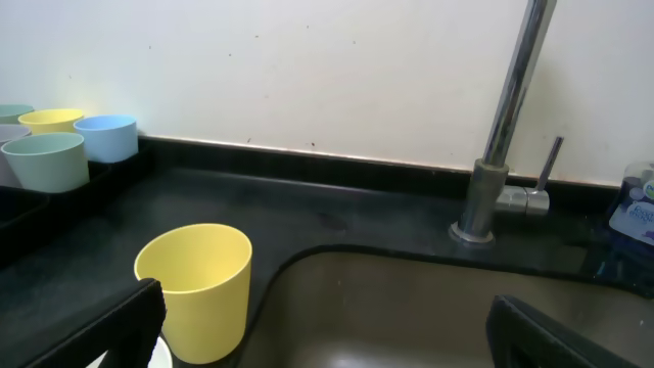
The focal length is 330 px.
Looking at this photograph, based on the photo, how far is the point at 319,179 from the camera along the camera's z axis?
1.650 feet

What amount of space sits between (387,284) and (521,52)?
27.2 centimetres

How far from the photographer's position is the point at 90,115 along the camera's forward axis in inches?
20.94

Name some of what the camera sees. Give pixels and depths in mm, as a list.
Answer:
- bottle (636, 219): 383 mm

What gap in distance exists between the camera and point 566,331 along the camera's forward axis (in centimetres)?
7.2

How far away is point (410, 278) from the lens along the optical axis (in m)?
0.365

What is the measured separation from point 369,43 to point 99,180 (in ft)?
1.269

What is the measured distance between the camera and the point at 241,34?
1.468 feet

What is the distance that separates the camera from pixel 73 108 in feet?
1.744

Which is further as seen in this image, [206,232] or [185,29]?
[185,29]

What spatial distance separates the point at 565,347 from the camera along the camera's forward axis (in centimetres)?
6.7

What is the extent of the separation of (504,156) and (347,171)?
20.9 centimetres

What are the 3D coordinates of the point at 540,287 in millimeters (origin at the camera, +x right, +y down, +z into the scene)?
(224, 104, 349)

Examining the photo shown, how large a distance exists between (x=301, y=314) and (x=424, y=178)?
253 mm

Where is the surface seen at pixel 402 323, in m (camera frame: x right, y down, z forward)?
(0.088, 0.159, 0.392)

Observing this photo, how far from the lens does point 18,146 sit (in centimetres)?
40.1

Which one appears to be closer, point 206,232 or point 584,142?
point 206,232

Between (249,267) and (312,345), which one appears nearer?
(249,267)
